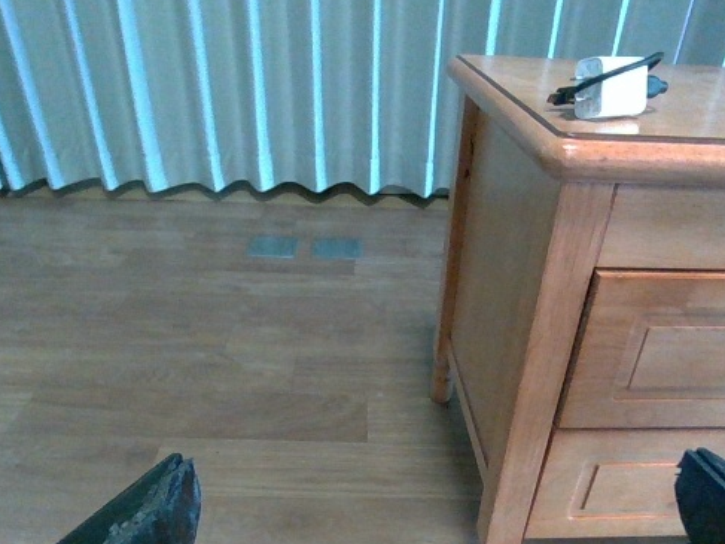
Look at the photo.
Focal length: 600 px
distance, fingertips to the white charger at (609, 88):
37.8 cm.
